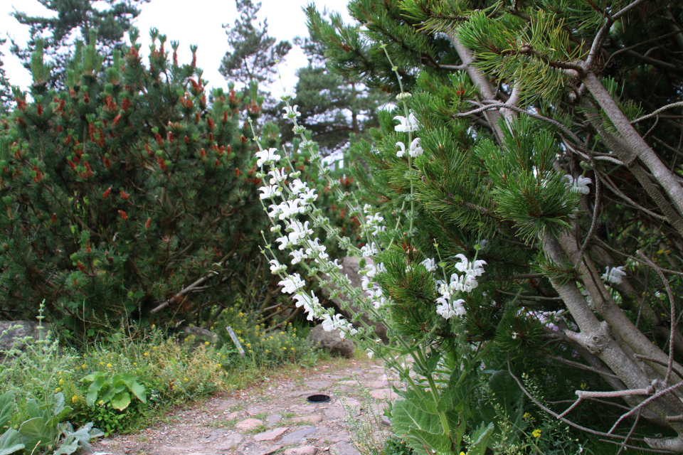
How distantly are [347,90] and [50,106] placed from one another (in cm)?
1307

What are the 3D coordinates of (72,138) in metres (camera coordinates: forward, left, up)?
(3.90, 2.65, 0.88)

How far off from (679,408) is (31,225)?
5087mm

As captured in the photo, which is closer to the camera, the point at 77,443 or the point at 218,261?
the point at 77,443

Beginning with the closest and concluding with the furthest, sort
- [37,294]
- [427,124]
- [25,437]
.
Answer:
1. [427,124]
2. [25,437]
3. [37,294]

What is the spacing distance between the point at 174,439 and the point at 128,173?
2.84 metres

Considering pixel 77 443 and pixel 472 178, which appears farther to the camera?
pixel 77 443

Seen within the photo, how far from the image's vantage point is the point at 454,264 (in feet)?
5.69

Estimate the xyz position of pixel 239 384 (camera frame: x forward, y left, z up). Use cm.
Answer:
(386, 100, -153)

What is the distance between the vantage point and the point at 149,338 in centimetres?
412

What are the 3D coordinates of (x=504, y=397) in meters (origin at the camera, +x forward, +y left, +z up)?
(1.96, -0.81, -0.84)

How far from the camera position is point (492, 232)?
167cm

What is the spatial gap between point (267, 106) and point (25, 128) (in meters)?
12.0

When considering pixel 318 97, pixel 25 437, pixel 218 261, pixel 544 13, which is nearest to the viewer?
pixel 544 13

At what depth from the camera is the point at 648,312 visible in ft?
6.20

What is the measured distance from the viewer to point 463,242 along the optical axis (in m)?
1.72

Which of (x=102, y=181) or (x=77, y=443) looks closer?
(x=77, y=443)

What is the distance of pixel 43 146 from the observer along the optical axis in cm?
388

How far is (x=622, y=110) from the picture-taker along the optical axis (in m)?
1.49

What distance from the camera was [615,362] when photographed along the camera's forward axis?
1.49 metres

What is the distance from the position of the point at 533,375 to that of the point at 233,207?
11.0 feet

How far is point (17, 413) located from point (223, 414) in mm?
1349

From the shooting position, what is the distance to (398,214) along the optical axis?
1.96 metres
